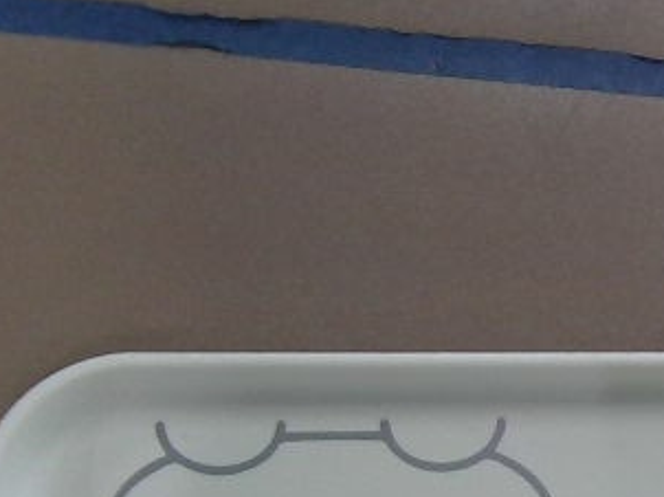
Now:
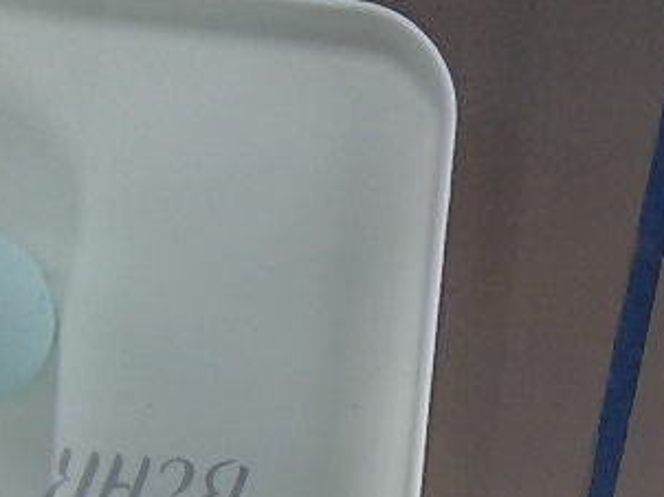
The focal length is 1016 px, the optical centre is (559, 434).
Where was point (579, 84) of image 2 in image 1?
out of view
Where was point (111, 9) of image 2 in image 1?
out of view
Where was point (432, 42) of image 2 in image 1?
out of view
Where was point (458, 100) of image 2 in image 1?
out of view
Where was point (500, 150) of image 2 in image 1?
out of view
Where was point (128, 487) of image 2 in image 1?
out of view
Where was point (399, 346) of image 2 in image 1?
out of view
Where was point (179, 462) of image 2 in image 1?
out of view
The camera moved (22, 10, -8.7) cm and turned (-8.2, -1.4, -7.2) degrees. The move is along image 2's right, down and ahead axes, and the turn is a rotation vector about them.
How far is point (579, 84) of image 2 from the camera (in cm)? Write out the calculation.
Same point in image 1: out of view, so can't triangulate
Depth by eye ≈ 33.3 cm
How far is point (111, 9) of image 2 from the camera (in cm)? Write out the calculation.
Same point in image 1: out of view, so can't triangulate
Depth by eye ≈ 32.1 cm
